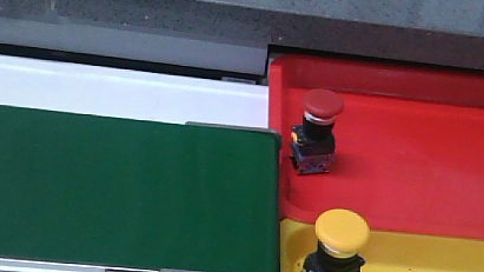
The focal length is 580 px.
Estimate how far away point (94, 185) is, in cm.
41.0
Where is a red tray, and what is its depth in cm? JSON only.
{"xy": [446, 152], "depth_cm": 59.3}
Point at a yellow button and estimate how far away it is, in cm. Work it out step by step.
Pixel: (342, 229)
Edge pixels: (324, 212), (359, 247)
Span in pixels = √((359 - 324)² + (247 - 212)²) = 49 px
True span ≈ 3.5 cm
Distance from the camera = focal length · true span / span in pixels = 580 · 3.5 / 49 = 41.4 cm
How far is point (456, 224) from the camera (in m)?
0.518
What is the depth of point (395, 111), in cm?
63.5
